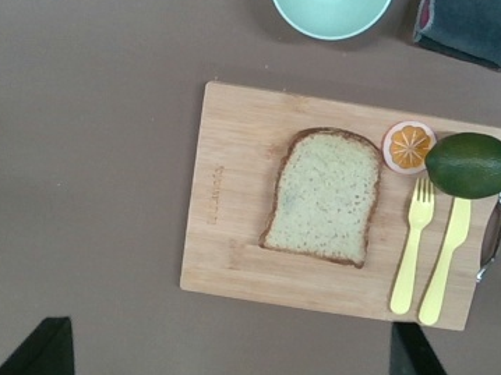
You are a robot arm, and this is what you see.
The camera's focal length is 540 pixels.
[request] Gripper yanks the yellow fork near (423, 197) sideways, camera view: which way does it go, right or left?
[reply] left
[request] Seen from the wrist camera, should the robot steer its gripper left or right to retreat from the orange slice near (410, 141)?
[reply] left
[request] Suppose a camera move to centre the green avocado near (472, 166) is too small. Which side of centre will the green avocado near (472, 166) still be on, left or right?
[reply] right
